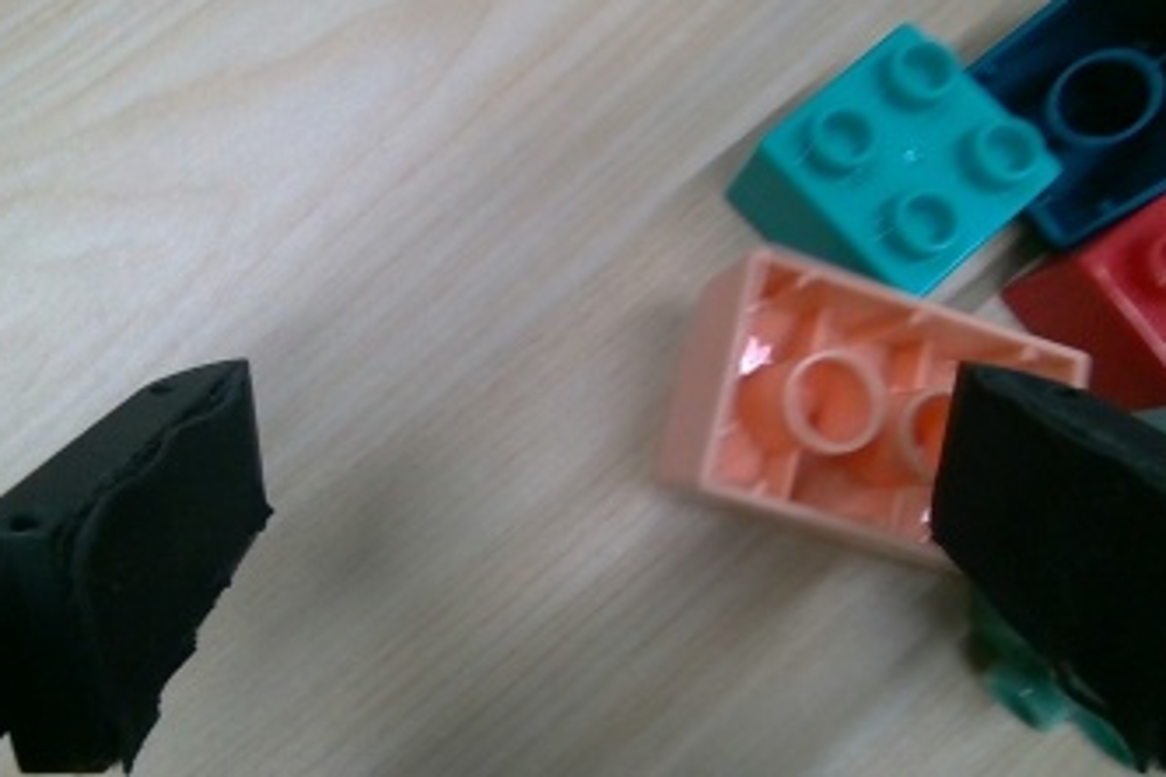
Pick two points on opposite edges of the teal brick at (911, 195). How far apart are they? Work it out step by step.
Actual size ≈ 3.1 cm
Edges: (814, 98), (968, 252)
Apparent size = √((968 − 814)² + (252 − 98)²) = 218 px
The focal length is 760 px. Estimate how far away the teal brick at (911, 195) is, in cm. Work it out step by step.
Distance from the camera = focal length × actual size / apparent size = 760 × 3.1 / 218 = 10.8 cm
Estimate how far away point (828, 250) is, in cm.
11.3
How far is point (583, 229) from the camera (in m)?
0.125
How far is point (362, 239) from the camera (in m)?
0.124
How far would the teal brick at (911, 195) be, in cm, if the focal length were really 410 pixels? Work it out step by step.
Distance from the camera = focal length × actual size / apparent size = 410 × 3.1 / 218 = 5.8 cm
